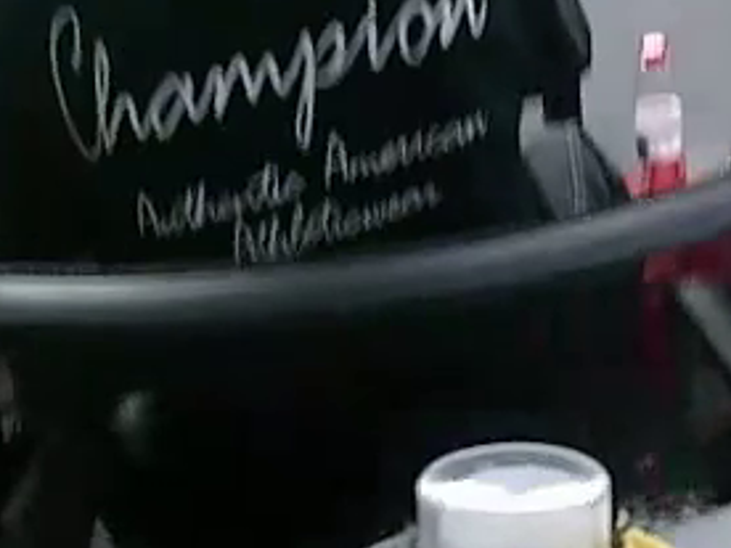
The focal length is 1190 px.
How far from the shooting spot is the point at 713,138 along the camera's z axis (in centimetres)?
260.5

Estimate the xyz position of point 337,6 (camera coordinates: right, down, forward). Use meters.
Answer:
(-0.016, -0.162, 0.748)

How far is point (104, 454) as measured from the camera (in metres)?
0.770

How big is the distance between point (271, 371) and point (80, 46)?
0.223 meters

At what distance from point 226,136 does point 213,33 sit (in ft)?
0.206

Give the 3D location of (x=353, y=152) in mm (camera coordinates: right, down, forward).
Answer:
(-7, -78, 783)

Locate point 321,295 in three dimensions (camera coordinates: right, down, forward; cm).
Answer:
(-2.2, 1.1, 61.4)

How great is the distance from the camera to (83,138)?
77.1 cm

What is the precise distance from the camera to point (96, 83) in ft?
2.481

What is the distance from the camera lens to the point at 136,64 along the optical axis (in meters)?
0.751

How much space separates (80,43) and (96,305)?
0.192 metres

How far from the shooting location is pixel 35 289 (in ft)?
2.132

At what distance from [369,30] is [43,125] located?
8.10 inches

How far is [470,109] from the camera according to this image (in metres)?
0.789

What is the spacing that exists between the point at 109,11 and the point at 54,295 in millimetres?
193

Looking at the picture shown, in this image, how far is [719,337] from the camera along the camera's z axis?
30.30 inches

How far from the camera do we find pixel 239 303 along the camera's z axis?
2.028 ft
